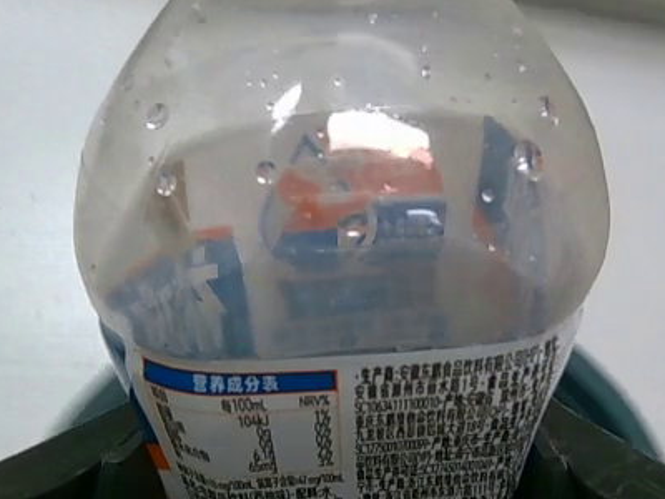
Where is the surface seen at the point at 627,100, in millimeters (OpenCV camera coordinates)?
(255, -129, 555)

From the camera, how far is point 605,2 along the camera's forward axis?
568 millimetres

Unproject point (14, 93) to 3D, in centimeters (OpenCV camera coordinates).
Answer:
(-20.8, -10.1, 45.0)

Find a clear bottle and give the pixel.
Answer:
(341, 273)

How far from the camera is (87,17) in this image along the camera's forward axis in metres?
0.473

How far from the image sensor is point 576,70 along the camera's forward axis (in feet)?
1.808

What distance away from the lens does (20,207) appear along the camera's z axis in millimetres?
432

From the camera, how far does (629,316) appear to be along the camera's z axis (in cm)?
50.5

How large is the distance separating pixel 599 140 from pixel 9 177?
445mm

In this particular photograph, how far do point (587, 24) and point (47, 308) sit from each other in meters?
0.486

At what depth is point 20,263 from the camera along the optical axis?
423 millimetres

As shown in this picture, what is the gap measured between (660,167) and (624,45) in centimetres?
11.4

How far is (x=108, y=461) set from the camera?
0.086 meters

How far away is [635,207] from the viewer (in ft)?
1.740
